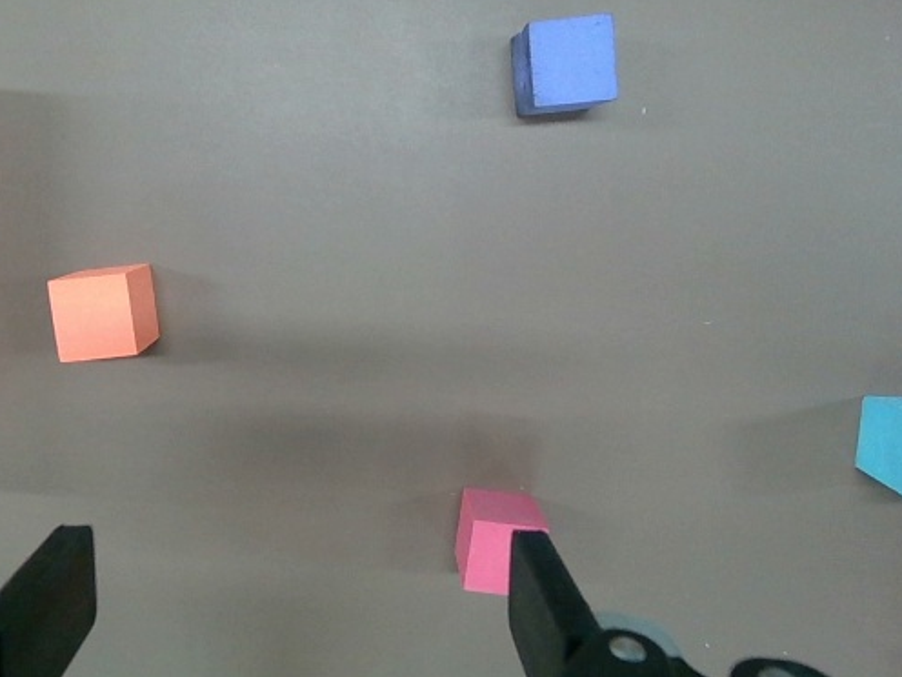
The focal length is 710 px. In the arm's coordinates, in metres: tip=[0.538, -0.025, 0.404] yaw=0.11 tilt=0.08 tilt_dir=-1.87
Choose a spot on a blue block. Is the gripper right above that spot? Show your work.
Blue block: at (564, 57)
Where the gripper would land: (353, 274)
Error right in the image ≈ 0.151 m
Error up in the image ≈ 0.159 m
Image right, in the arm's axes = (cos(yaw), sin(yaw)) = (cos(0.11), sin(0.11)) = (0.994, 0.110)
Image up, in the arm's axes = (-sin(yaw), cos(yaw)) = (-0.110, 0.994)
Move = error right · image right + error up · image up = 0.151 · (0.994, 0.110) + 0.159 · (-0.110, 0.994) = (0.133, 0.175) m
New position = tip + move = (0.538, -0.025) + (0.133, 0.175) = (0.671, 0.150) m
Distance to move = √(0.133² + 0.175²) = 0.220 m
Lined up (within 0.02 m)? 0.220 ≥ 0.02, so no
